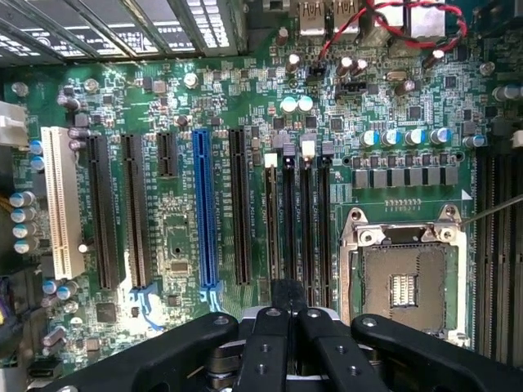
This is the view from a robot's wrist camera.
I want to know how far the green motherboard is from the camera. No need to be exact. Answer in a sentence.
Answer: The green motherboard appears at a camera distance of 8 inches.
